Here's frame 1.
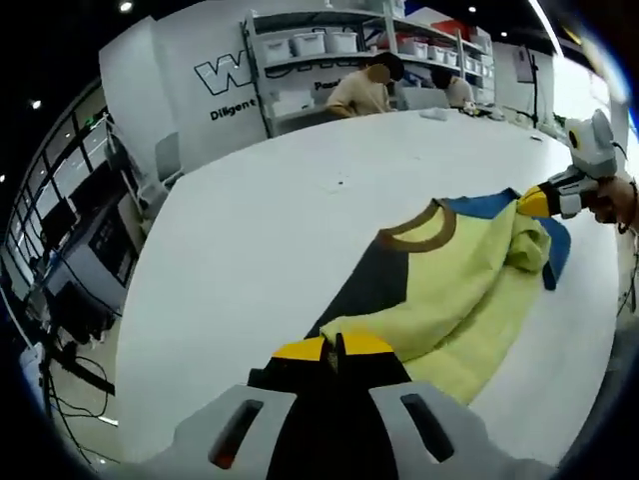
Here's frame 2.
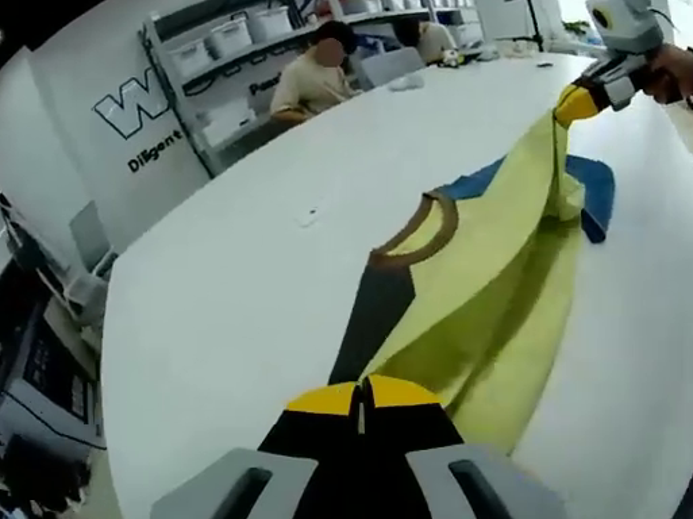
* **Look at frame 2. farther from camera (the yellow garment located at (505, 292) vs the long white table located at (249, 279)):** The long white table.
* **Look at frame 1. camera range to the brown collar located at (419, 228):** 10.7 in.
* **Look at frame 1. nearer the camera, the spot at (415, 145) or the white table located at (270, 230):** The white table located at (270, 230).
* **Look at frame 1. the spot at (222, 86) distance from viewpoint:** 66.1 in.
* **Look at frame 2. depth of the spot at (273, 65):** 88.7 in.
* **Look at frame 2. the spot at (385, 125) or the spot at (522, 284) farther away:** The spot at (385, 125).
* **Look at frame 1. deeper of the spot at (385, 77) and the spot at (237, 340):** The spot at (385, 77).
